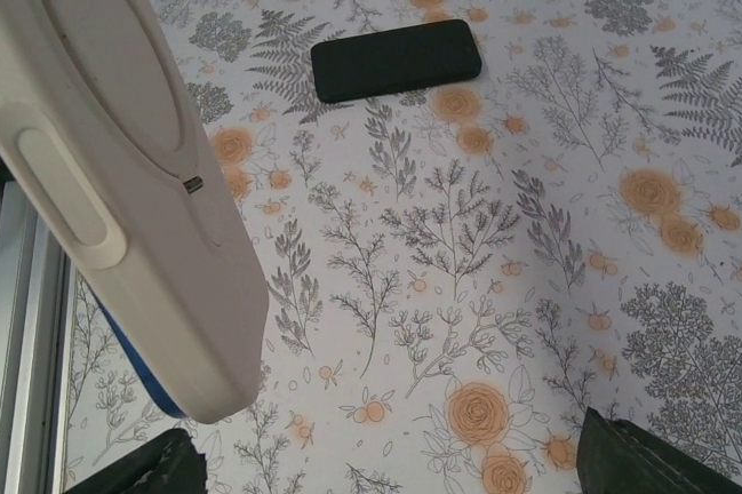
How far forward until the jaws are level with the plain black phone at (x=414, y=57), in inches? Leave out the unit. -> 16.0
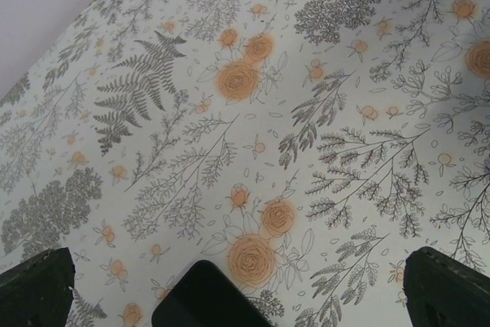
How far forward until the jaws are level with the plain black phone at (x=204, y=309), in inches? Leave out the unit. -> 4.9
